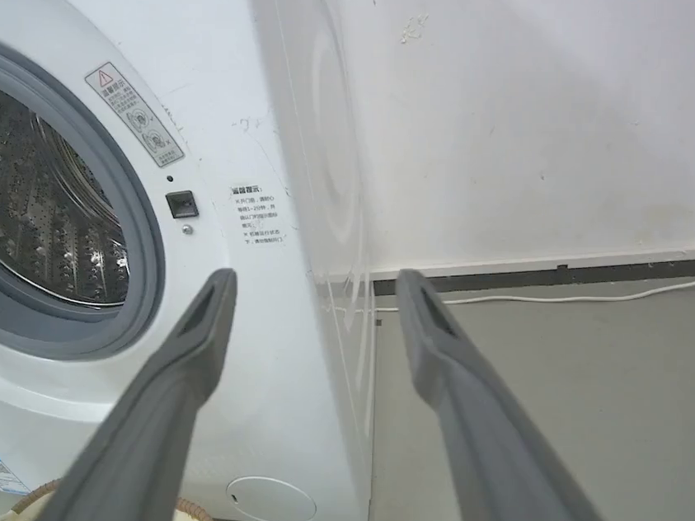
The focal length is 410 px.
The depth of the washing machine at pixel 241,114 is 25.2 cm.
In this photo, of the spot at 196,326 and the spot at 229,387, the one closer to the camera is the spot at 196,326.
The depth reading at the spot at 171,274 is 34.8 cm.
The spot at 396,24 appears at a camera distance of 68.6 cm.
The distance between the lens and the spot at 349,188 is 61.4 cm.
